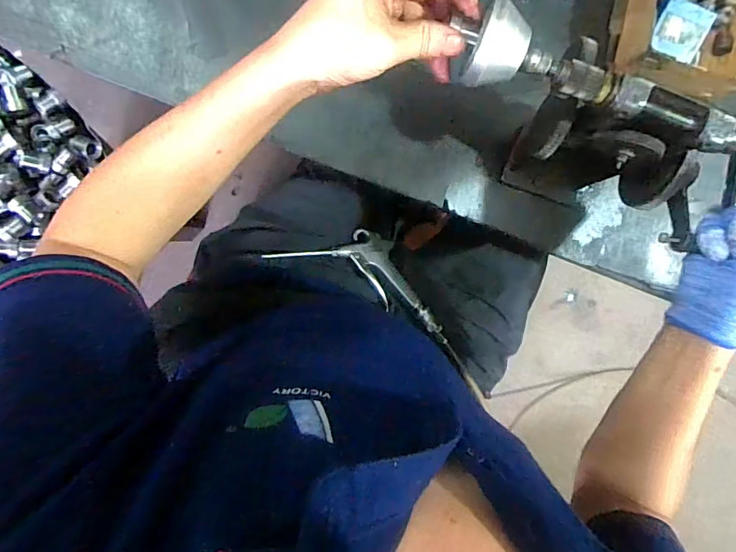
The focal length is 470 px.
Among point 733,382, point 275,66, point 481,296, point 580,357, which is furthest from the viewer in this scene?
point 733,382

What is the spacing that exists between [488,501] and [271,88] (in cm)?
26.2

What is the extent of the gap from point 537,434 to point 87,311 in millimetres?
1114

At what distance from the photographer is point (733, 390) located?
1.276 meters

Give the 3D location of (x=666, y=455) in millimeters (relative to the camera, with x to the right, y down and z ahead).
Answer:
(253, 152, 397)

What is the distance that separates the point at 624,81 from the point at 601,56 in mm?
219

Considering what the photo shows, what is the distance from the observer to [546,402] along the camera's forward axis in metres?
1.152

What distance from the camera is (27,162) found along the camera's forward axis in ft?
1.386

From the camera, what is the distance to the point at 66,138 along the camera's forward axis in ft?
1.451

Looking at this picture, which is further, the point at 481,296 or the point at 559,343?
the point at 559,343

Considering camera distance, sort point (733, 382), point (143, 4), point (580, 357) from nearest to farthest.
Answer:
point (143, 4)
point (580, 357)
point (733, 382)

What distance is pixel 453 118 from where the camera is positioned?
0.460 m

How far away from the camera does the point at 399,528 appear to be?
199mm

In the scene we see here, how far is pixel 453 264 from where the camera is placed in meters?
0.607

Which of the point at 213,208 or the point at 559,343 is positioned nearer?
the point at 213,208

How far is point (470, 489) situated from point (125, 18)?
46.8cm

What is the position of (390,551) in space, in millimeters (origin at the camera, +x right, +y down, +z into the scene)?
(9, 113, 192)

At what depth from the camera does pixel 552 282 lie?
1.163 meters

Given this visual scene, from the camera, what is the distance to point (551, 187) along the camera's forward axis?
18.61 inches

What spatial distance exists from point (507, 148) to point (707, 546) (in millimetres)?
1418

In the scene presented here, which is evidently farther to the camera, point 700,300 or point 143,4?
point 143,4

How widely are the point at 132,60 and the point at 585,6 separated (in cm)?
43.9

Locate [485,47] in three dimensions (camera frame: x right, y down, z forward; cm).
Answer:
(7.1, -13.7, 28.1)
